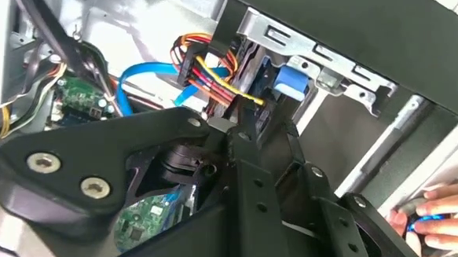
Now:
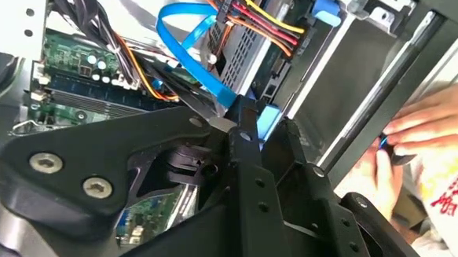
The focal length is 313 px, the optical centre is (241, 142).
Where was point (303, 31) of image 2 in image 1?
[263, 102]
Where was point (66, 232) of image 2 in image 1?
on the gripper
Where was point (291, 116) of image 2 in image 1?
hidden
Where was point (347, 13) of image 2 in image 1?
[317, 88]
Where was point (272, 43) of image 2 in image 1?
hidden
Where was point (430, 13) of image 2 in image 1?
[416, 97]
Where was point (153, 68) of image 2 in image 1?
hidden
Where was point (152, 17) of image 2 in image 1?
hidden
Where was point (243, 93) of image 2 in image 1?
hidden
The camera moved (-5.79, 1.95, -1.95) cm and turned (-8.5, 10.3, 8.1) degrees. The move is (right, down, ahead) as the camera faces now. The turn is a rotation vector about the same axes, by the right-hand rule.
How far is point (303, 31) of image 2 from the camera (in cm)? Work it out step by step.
Match in image 1: (263, 102)
Lens distortion: small
Corrected for the turn = (263, 102) rotated by (8.5, -10.3, -8.1) degrees = (197, 54)
Shift in x = 197 - 303 = -106 px
Pixels from centre = 197 - 241 = -44 px
Depth = (focal length × move right - pixels from centre × move ahead) / shift = (313 × (-5.79) - (-44) × (-1.95)) / (-106) = (-1812.27 - 85.8) / (-106) = -1898.07 / (-106) = 17.9 cm
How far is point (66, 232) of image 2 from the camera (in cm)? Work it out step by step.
Match in image 1: it moves with the camera, so can't triangulate
Depth by eye ≈ 6.5 cm
